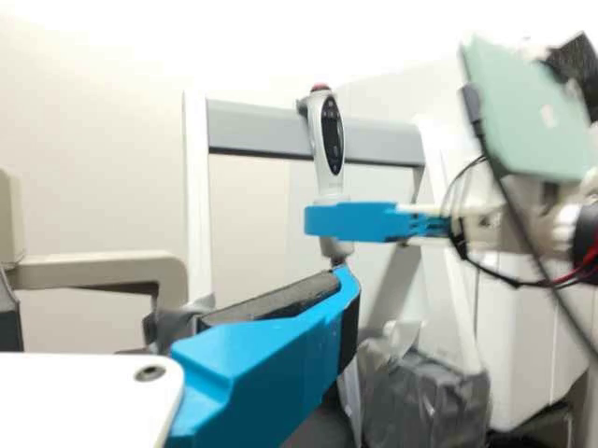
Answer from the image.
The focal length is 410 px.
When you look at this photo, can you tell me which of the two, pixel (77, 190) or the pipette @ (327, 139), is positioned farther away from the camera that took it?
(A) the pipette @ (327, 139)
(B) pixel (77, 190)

B

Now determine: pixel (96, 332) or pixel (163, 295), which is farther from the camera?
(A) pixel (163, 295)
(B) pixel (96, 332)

B

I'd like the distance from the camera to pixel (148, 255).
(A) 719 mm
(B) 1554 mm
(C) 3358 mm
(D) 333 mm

D

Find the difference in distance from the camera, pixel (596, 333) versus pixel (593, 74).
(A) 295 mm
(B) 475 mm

A

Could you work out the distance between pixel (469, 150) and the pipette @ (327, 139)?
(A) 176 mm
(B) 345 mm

A

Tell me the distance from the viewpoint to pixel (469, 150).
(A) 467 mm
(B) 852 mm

A

